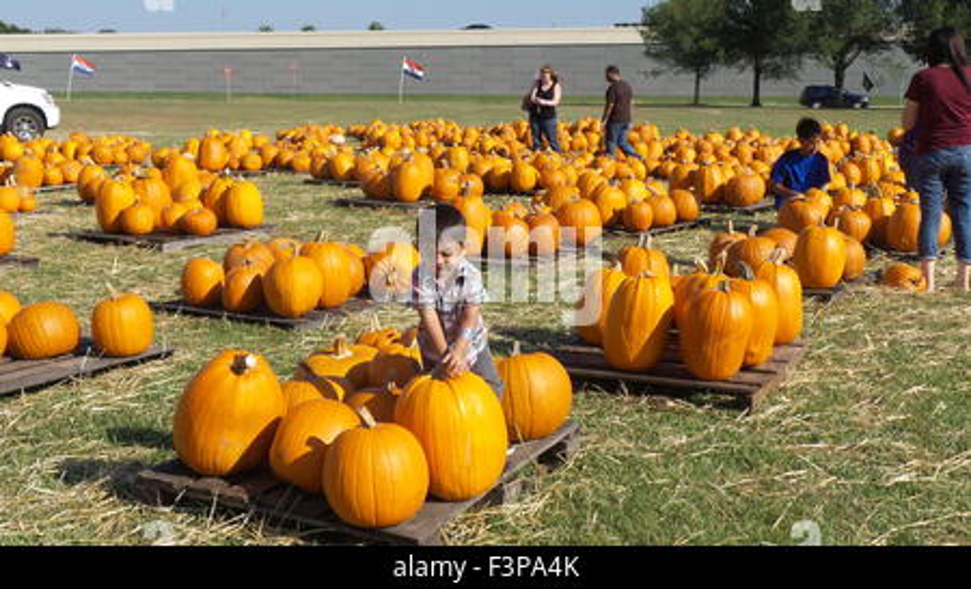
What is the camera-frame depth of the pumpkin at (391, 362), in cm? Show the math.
Opposite edges: (368, 366), (421, 366)
Physical span across the view: about 24.9 cm
Span in pixels = 421 - 368 = 53 px
Focal length: about 1020 px
Distance = focal length * physical span / span in pixels = 1020 * 24.9 / 53 = 479.2 cm
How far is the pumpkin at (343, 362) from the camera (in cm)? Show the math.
Opposite edges: (302, 360), (366, 382)
Physical span across the view: about 32.3 cm
Span in pixels = sqrt((366 - 302)^2 + (382 - 360)^2) = 68 px
Distance = focal length * physical span / span in pixels = 1020 * 32.3 / 68 = 484.5 cm
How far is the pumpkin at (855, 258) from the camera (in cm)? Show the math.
Opposite edges: (851, 236), (850, 281)
Physical span across the view: about 37.9 cm
Span in pixels = sqrt((851 - 850)^2 + (281 - 236)^2) = 45 px
Distance = focal length * physical span / span in pixels = 1020 * 37.9 / 45 = 859.1 cm
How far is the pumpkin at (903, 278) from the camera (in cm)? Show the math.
Opposite edges: (881, 272), (925, 280)
Physical span across the view: about 37.3 cm
Span in pixels = sqrt((925 - 881)^2 + (280 - 272)^2) = 45 px
Distance = focal length * physical span / span in pixels = 1020 * 37.3 / 45 = 845.5 cm
